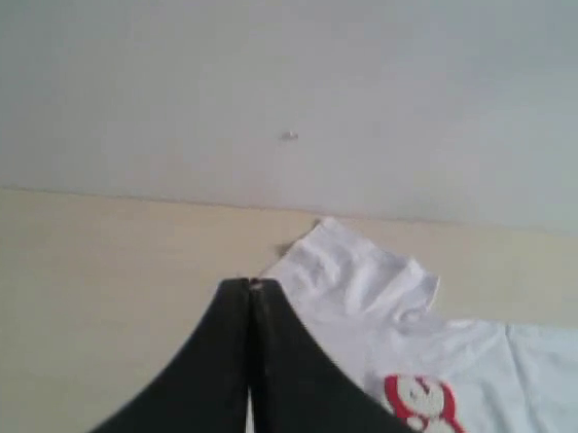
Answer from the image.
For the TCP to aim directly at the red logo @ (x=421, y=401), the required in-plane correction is 163 millimeters right and 293 millimeters down.
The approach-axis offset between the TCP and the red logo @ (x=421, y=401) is 278 millimeters.
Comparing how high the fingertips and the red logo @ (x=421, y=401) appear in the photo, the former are higher.
